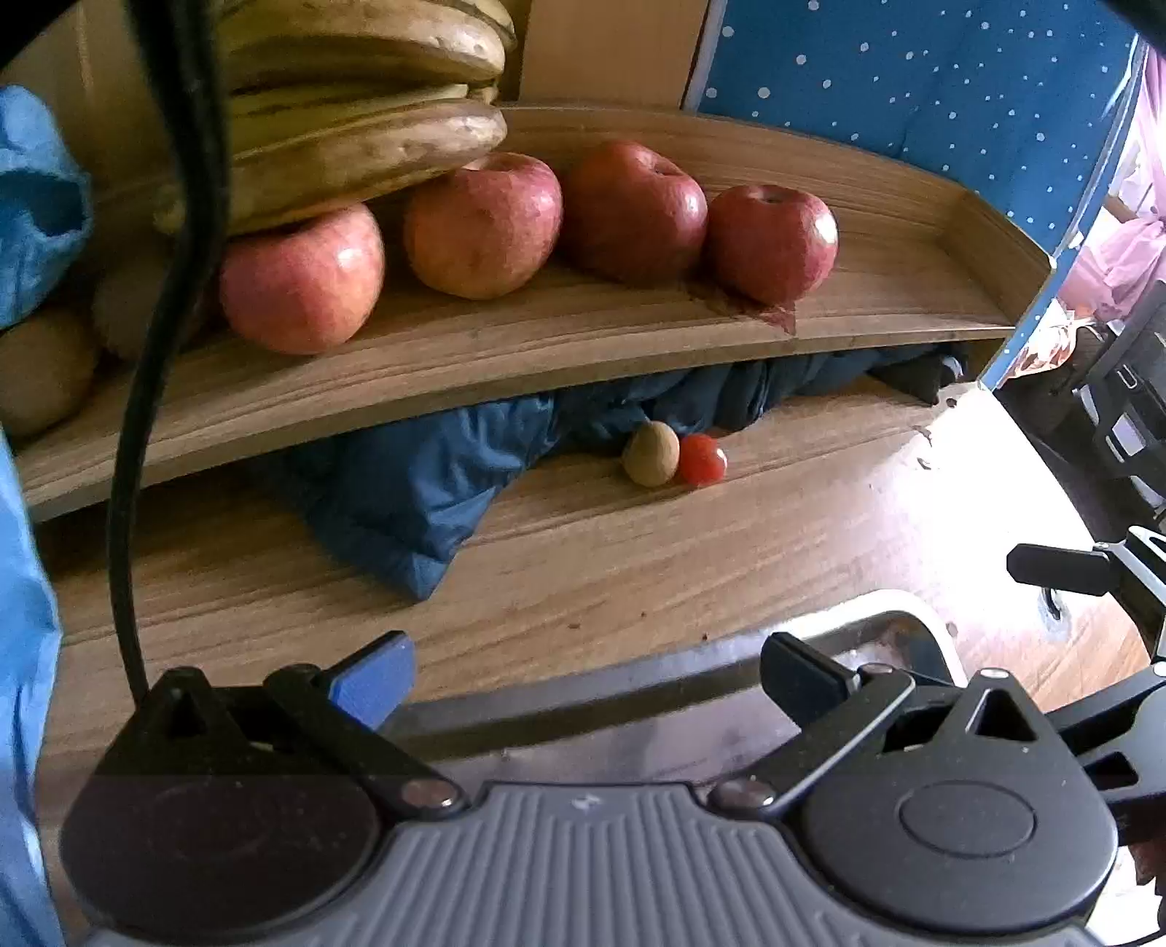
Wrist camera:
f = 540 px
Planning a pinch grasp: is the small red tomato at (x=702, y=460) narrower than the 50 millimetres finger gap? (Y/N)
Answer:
Y
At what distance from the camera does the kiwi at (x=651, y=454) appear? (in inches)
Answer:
About 9.6 inches.
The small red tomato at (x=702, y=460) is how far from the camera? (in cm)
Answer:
25.3 centimetres.
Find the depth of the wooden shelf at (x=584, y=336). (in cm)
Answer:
Approximately 21.3 centimetres.
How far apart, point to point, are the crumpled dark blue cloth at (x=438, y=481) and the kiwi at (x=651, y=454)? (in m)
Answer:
approx 0.098 metres
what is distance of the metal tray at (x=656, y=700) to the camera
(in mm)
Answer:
Approximately 196 millimetres.
